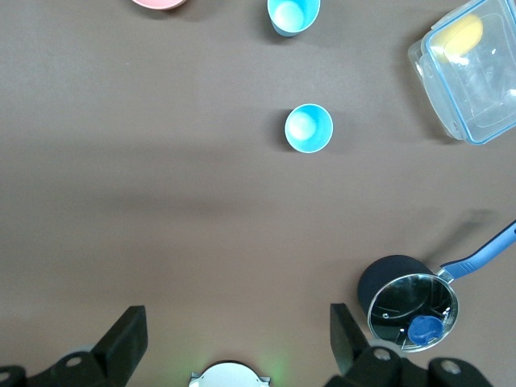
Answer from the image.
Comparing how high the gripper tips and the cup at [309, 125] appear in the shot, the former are lower.
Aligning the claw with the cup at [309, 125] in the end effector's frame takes 4 inches right and 5 inches up.
